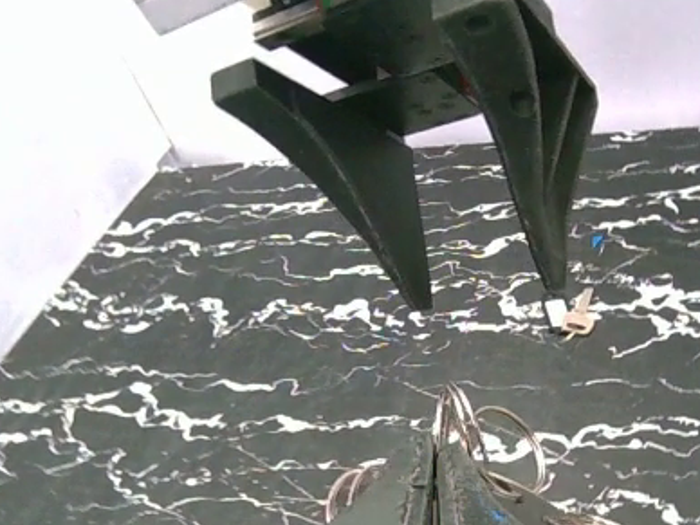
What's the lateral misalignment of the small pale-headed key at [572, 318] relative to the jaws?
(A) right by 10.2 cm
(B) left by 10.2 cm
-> A
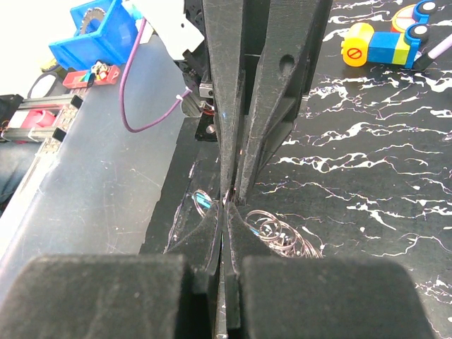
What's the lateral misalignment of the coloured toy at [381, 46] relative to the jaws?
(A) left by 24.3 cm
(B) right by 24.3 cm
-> B
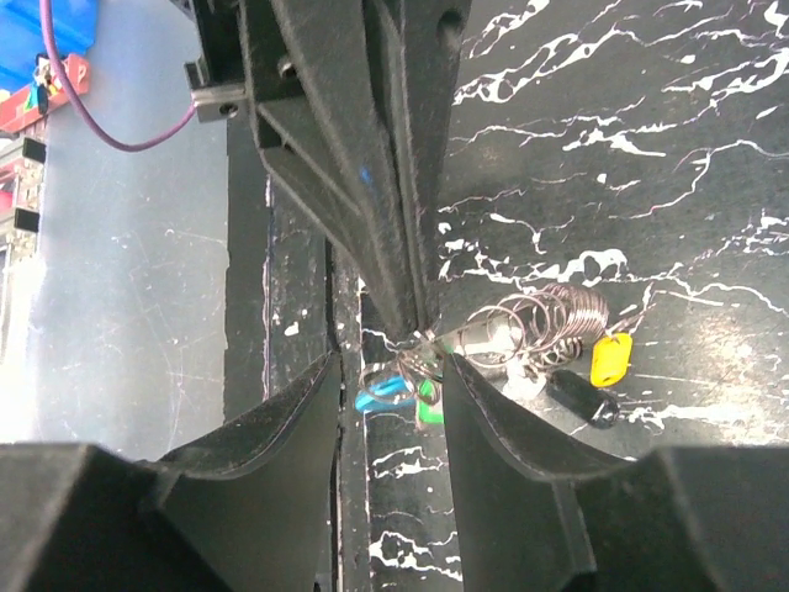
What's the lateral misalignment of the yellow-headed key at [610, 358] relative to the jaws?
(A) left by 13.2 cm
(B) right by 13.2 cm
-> B
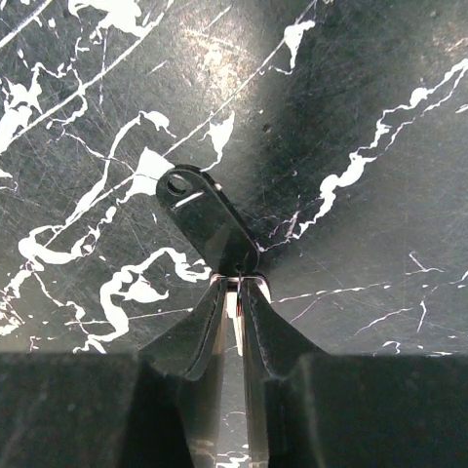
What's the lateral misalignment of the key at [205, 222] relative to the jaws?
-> Left by 1.0 cm
